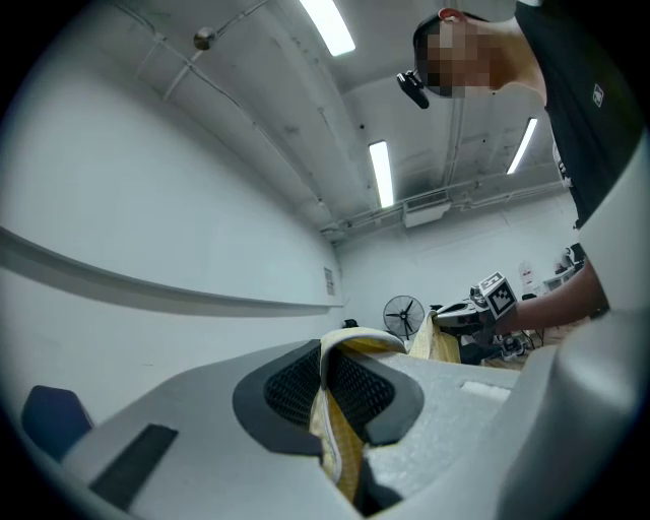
Query: Compute the depth of the surface at (344, 280) in camera coordinates. [cm]
Result: Approximately 370 cm.
Query: Please tell me the depth of the surface at (258, 308) as seen from the camera. [cm]
Result: Approximately 151 cm.
Query: camera to the surface at (414, 196) distance pls
[cm]
Result: Approximately 247 cm.
Query: How much is the distance from the surface at (344, 280) to the surface at (295, 184), in cm?
Result: Approximately 245 cm.
Query: what is distance of the surface at (295, 184) to the camera
[cm]
Result: Approximately 216 cm.
Query: Answer this for the image: the surface at (413, 148) closer to the camera than the surface at (319, 226)? Answer yes or no.
Result: Yes.
